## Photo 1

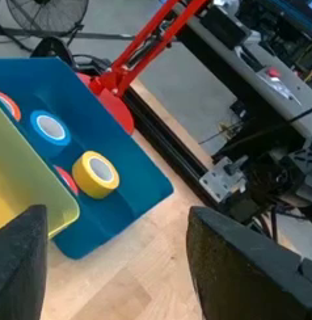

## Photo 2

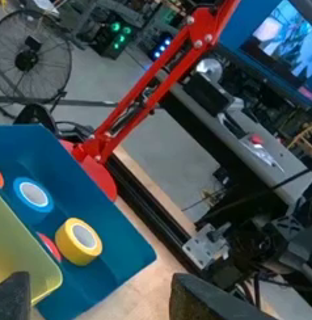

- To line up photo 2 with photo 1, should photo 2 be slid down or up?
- up
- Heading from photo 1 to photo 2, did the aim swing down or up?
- up
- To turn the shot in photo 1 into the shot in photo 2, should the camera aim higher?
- yes
